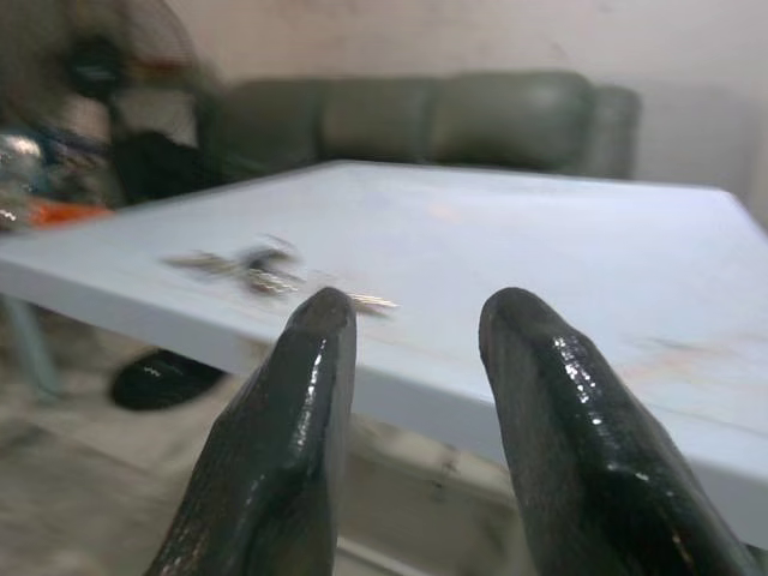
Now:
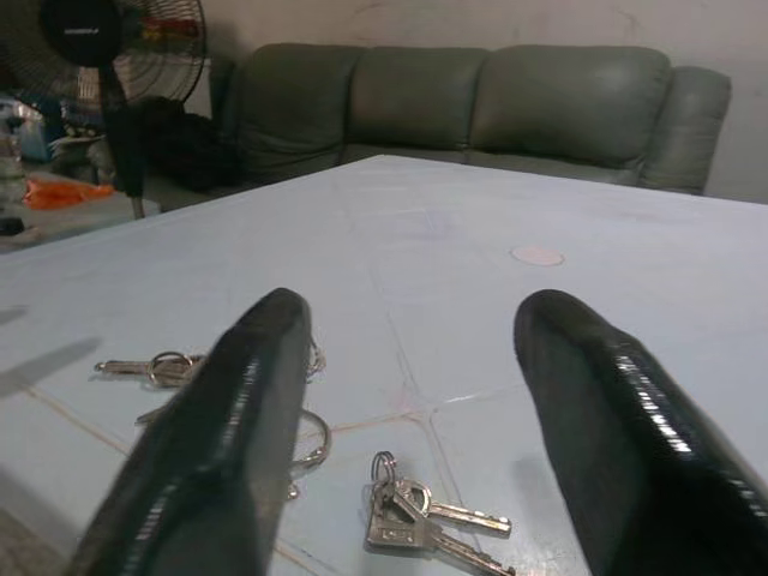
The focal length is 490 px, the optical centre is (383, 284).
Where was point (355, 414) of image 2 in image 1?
[320, 275]
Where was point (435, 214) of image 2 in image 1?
[383, 195]
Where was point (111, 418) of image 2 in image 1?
[178, 281]
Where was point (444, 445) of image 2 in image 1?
[369, 283]
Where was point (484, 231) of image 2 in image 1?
[418, 202]
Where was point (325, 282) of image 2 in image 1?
[301, 228]
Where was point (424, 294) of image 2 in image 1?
[368, 231]
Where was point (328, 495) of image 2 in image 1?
hidden
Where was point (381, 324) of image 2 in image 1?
[337, 243]
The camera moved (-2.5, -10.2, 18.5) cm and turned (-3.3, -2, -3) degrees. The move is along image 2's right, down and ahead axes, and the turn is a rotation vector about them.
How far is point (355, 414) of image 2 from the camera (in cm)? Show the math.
Same point in image 1: (320, 275)
Lens distortion: small
Corrected for the turn = (320, 275) rotated by (3.3, 2, 3) degrees = (338, 244)
Parallax in y = 244 − 414 = -170 px
Pixels from centre = 244 − 284 = -40 px
Depth = (focal length × move down − pixels from centre × move ahead) ÷ parallax = (490 × (-10.2) − (-40) × 18.5) ÷ (-170) = (-4998 − (-740)) ÷ (-170) = -4258 ÷ (-170) = 25.0 cm
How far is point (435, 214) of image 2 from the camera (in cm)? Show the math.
Same point in image 1: (383, 195)
Lens distortion: small
Corrected for the turn = (383, 195) rotated by (3.3, 2, 3) degrees = (406, 166)
Parallax in y = 166 − 214 = -48 px
Pixels from centre = 166 − 284 = -118 px
Depth = (focal length × move down − pixels from centre × move ahead) ÷ parallax = (490 × (-10.2) − (-118) × 18.5) ÷ (-48) = (-4998 − (-2183)) ÷ (-48) = -2815 ÷ (-48) = 58.6 cm
